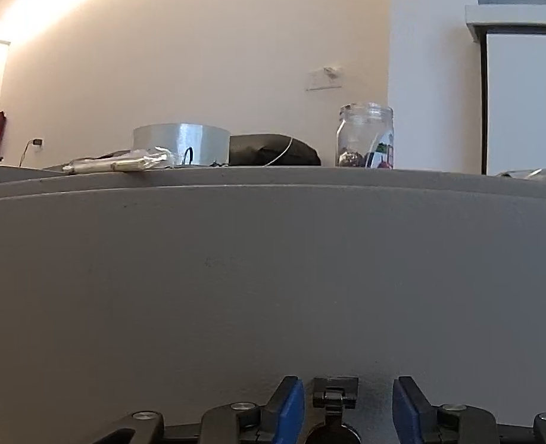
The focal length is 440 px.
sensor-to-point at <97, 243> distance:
19 centimeters.
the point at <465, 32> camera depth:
103 centimeters.
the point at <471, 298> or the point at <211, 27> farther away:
The point at <211, 27>.
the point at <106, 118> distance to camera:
260 centimeters.
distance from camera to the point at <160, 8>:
237 centimeters.
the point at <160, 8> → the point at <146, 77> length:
44 centimeters.
